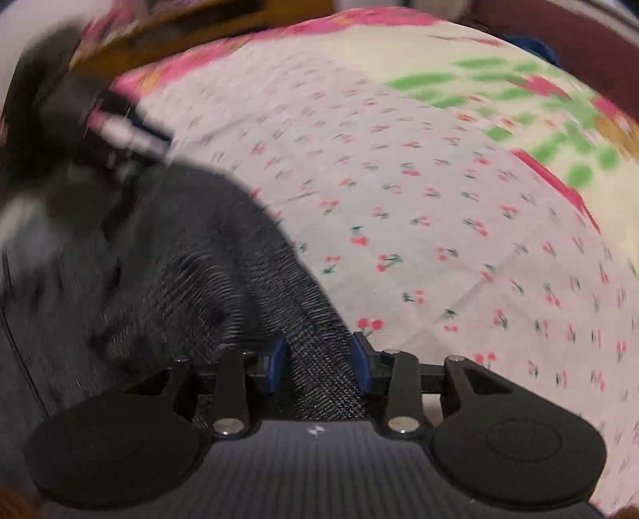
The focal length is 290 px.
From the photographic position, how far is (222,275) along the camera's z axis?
140 mm

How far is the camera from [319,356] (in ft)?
0.40

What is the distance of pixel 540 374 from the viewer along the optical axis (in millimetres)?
142

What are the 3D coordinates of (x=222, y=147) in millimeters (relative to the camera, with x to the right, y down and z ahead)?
(-97, -130, 289)

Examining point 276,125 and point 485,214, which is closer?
point 485,214

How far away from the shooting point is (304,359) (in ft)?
0.40

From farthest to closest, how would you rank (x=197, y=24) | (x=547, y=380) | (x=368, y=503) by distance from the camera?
(x=197, y=24) → (x=547, y=380) → (x=368, y=503)

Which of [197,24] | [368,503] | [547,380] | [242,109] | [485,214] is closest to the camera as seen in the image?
[368,503]

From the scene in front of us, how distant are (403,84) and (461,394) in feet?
1.36

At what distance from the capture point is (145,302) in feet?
0.47

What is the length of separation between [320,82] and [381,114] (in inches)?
4.94

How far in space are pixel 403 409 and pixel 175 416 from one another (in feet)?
0.17

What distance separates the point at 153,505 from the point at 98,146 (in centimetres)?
26.8

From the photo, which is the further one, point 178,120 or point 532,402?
point 178,120

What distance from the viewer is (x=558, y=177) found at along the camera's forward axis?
0.744 feet

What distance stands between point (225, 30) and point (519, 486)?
149.6 centimetres

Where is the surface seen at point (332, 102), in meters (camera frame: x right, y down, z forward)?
(0.021, -0.204, 0.323)

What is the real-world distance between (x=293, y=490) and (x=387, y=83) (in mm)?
440

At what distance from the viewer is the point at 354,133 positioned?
0.28 metres

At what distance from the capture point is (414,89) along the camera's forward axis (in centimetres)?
33.8

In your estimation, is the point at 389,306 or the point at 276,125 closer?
the point at 389,306

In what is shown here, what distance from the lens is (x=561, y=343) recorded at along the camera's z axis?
0.488 feet

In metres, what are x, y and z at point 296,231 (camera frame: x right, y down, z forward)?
(-0.014, -0.029, 0.217)
